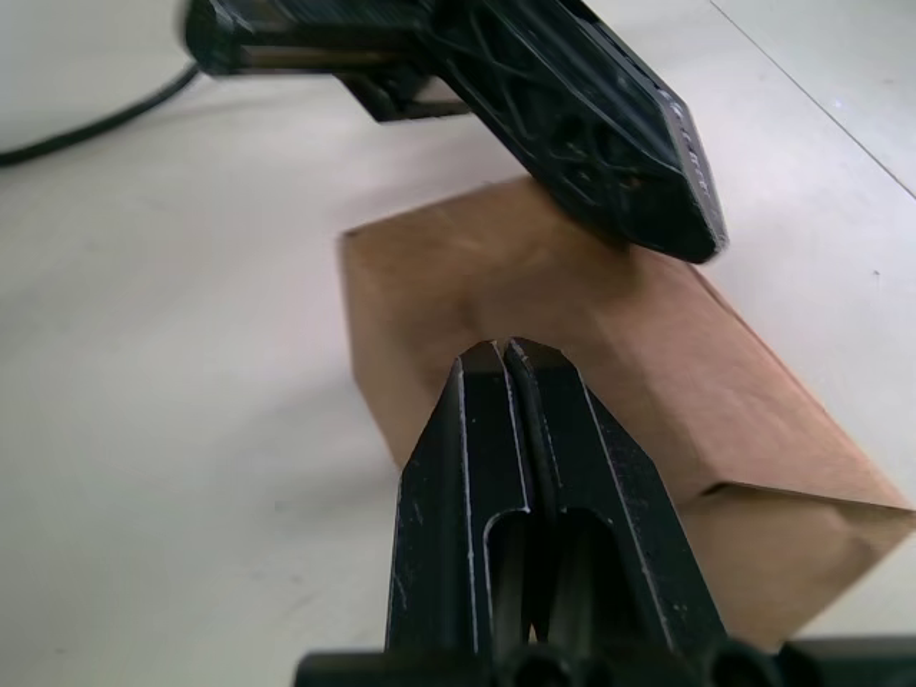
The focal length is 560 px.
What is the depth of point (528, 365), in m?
0.083
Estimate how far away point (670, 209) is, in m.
0.107
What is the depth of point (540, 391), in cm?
7.5
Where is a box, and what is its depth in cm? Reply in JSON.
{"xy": [787, 511], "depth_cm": 9.1}
